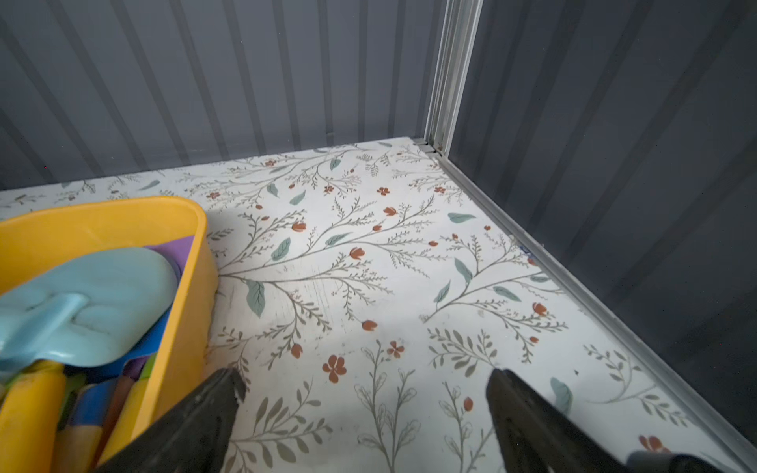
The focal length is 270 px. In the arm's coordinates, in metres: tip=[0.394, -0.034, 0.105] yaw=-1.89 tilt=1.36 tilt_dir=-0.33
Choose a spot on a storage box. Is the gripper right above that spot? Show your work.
Storage box: at (192, 328)
Spot straight below the gripper: (364, 460)
Error right in the picture ≈ -0.109 m
Error up in the picture ≈ 0.052 m
Picture right, in the arm's axes = (cos(yaw), sin(yaw)) = (cos(-1.89), sin(-1.89)) = (-0.314, -0.949)
Picture up, in the arm's axes = (-sin(yaw), cos(yaw)) = (0.949, -0.314)
Move = error right · picture right + error up · picture up = -0.109 · (-0.314, -0.949) + 0.052 · (0.949, -0.314) = (0.084, 0.087) m
Goal = tip + move = (0.394, -0.034) + (0.084, 0.087) = (0.478, 0.053) m
Length of the move = √(0.084² + 0.087²) = 0.121 m
Lined up (within 0.02 m)? 0.121 ≥ 0.02, so no
